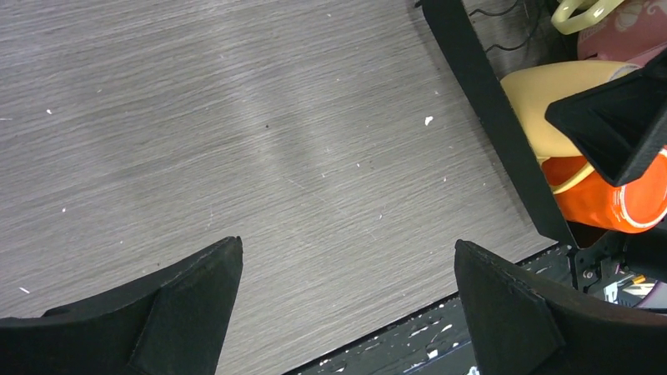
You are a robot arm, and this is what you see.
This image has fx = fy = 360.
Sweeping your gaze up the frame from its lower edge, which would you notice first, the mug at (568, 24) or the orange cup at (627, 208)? the orange cup
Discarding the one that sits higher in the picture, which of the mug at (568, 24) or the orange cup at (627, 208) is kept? the orange cup
